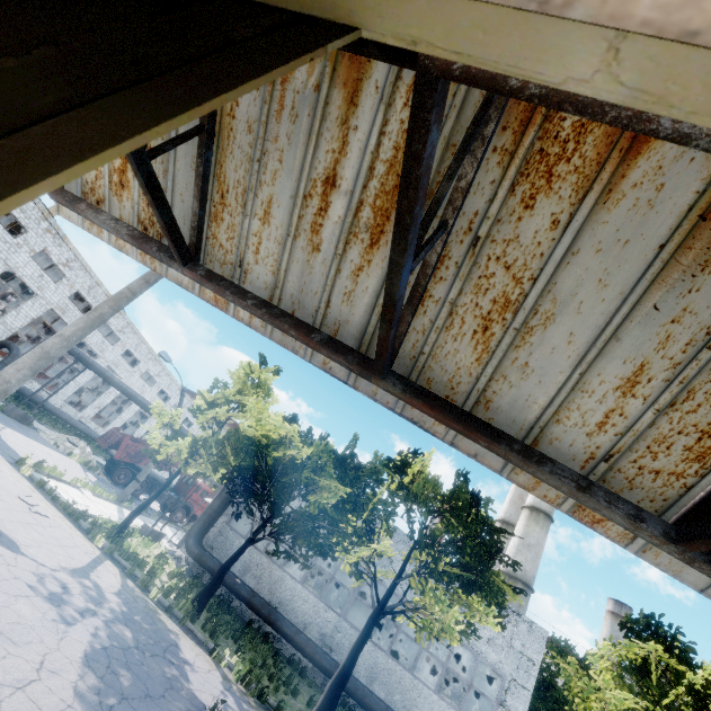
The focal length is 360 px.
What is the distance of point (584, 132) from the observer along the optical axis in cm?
133

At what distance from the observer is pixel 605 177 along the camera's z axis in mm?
1342

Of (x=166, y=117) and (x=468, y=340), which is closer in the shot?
(x=166, y=117)

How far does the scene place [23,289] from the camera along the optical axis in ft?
145

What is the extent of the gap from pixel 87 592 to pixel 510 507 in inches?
1553

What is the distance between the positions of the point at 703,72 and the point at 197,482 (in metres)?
35.4

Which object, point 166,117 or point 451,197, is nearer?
point 166,117

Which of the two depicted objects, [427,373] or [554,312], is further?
[427,373]

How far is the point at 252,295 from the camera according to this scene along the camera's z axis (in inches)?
85.9

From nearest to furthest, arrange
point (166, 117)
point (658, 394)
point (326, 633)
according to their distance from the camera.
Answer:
point (166, 117) < point (658, 394) < point (326, 633)

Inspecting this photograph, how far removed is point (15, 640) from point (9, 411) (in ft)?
71.3

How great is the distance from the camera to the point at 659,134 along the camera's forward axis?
66 centimetres

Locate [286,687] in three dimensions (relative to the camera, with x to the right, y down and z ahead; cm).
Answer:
(-245, 1183, 1277)

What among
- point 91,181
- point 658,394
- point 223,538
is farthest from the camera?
point 223,538

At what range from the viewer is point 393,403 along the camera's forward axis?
6.71 ft

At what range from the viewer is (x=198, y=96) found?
0.53 metres

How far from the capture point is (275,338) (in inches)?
90.3

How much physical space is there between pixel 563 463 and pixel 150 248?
2.74 m

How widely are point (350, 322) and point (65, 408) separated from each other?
45303 millimetres

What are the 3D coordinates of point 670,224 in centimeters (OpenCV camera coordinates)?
(113, -47, 130)

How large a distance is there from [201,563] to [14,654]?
1332 centimetres

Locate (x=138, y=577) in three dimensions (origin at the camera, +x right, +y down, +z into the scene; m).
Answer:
(-7.62, 7.78, 12.57)

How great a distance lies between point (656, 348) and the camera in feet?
4.68
